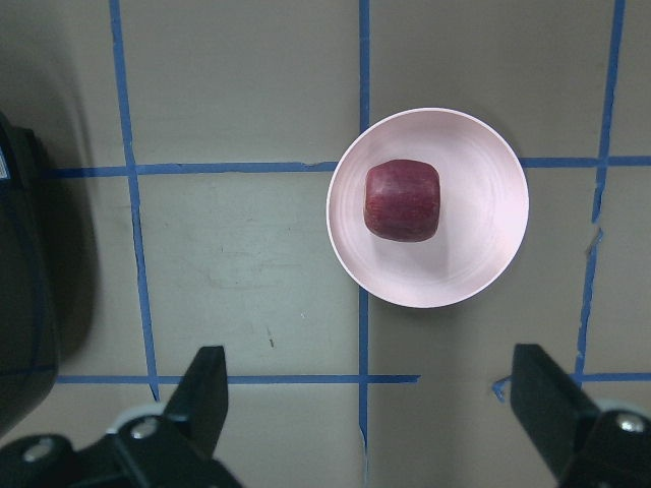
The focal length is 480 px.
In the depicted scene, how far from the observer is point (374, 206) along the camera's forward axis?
0.417 metres

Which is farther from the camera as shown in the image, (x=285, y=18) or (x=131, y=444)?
(x=285, y=18)

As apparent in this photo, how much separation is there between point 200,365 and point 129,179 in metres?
0.414

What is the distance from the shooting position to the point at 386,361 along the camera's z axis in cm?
53.0

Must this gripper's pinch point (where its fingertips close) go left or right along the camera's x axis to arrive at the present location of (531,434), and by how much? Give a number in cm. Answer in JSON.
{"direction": "right", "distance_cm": 4.3}

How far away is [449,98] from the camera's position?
1.539 feet

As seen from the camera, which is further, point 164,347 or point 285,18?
point 164,347

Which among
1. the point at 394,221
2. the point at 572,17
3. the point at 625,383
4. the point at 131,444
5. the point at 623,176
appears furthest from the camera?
the point at 625,383

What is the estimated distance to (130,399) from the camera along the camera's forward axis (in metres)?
0.546

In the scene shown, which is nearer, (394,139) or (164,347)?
(394,139)

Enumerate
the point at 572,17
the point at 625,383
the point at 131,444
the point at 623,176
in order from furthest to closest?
the point at 625,383
the point at 623,176
the point at 572,17
the point at 131,444

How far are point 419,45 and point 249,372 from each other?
0.389m

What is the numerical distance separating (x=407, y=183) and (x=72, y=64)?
0.349m

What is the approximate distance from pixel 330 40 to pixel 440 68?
0.365ft

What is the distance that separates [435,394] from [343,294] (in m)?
0.158

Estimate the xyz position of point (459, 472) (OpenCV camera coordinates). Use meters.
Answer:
(0.147, 0.270, 0.558)

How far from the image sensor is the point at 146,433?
0.098 metres

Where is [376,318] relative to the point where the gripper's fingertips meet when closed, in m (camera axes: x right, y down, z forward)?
(0.036, 0.045, 0.360)

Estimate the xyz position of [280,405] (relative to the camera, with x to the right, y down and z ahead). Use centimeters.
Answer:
(-6.1, 18.6, 54.4)

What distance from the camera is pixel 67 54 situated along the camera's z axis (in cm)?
46.6

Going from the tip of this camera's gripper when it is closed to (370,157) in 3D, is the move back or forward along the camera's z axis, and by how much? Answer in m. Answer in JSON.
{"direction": "forward", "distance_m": 0.312}

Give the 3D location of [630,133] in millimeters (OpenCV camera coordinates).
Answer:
(295, -108, 472)

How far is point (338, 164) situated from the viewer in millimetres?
485

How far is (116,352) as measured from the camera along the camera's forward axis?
534 millimetres

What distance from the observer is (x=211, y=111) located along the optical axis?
47.6 centimetres

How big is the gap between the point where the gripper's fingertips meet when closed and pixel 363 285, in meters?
0.323

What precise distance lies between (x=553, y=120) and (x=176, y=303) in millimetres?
435
